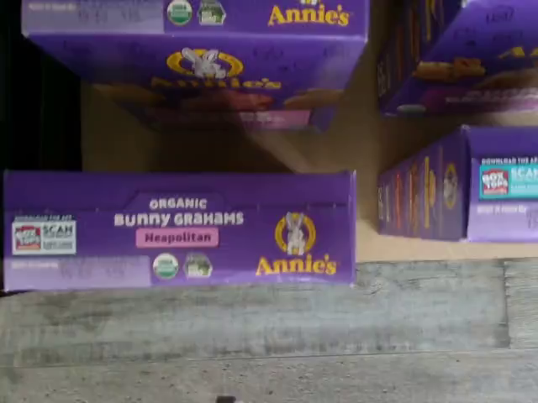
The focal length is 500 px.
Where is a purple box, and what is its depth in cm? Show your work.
Pixel: (82, 231)
Opposite edges: (179, 175), (179, 285)
Size in pixels = 285 - 175 = 110 px
True size ≈ 4.3 cm
Distance = focal length * true size / size in pixels = 500 * 4.3 / 110 = 19.5 cm
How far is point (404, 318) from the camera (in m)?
0.46
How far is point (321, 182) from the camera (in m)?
0.20
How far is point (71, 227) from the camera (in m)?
0.20
